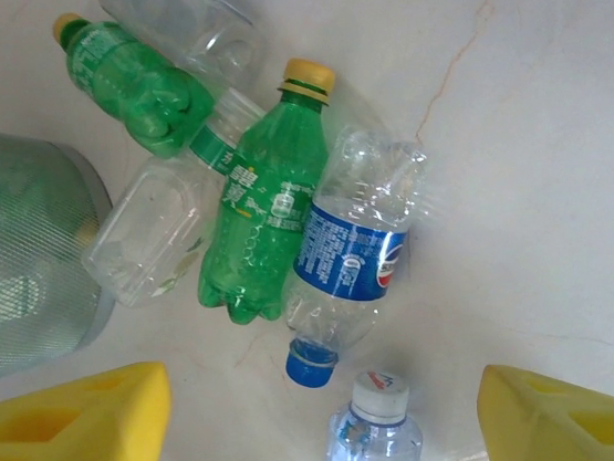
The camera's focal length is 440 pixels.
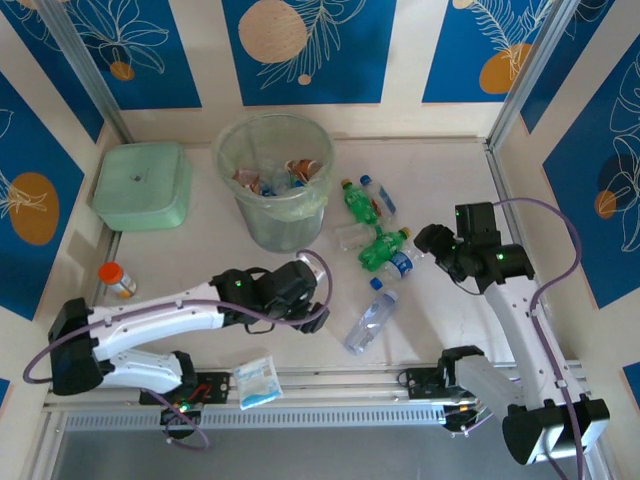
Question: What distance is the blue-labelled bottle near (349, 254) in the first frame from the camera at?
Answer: Approx. 23 centimetres

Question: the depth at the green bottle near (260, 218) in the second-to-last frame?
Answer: Approx. 25 centimetres

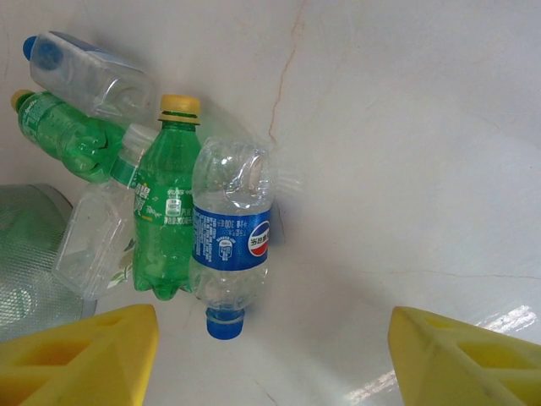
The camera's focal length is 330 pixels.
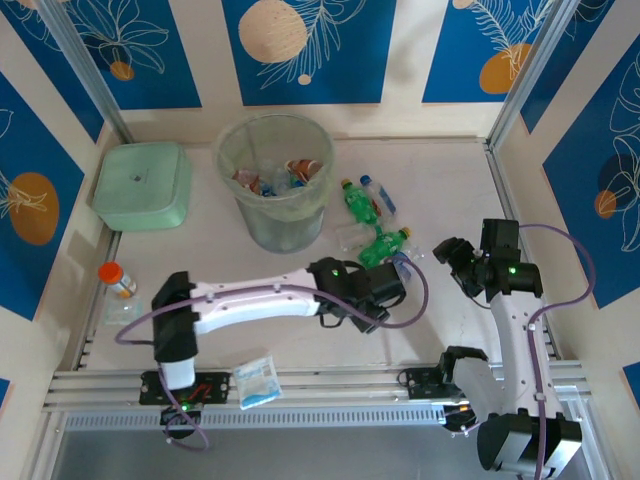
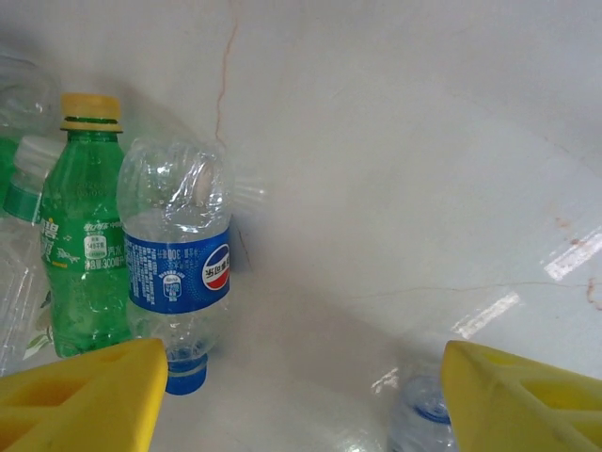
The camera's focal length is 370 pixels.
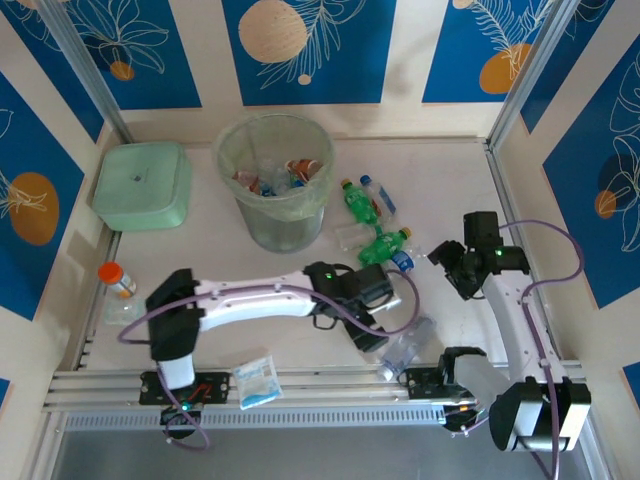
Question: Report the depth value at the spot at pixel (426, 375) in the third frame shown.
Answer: Approx. 8 centimetres

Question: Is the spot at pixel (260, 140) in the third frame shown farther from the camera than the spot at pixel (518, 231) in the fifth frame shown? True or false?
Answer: True

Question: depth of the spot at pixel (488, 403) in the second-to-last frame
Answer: Approx. 7 centimetres

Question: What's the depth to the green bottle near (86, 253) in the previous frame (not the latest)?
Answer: Approx. 20 centimetres

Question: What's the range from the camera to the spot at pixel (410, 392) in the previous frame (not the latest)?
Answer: Approx. 22 centimetres

